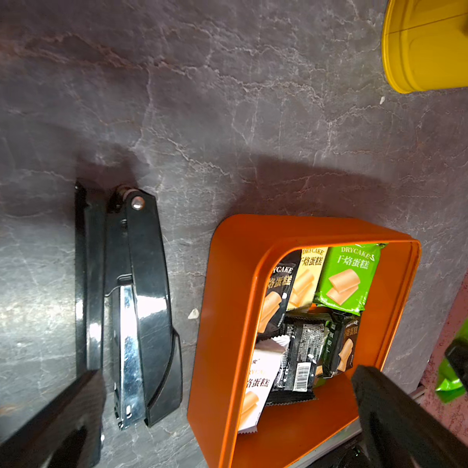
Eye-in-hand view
- Suppose the green packet at 351,262 is dragged straight away from the long black metal stapler at 119,264. Which way does it move in the camera's view, left or right?
- right
- A person stands opposite the camera, facing it. Is 'reach right from the long black metal stapler at 119,264' the right advice for getting the green packet at 351,262?
- no
- A helper must lay a rope straight from the camera to one object. Which requires the longest rope, the green packet at 351,262 or the long black metal stapler at 119,264?
- the green packet
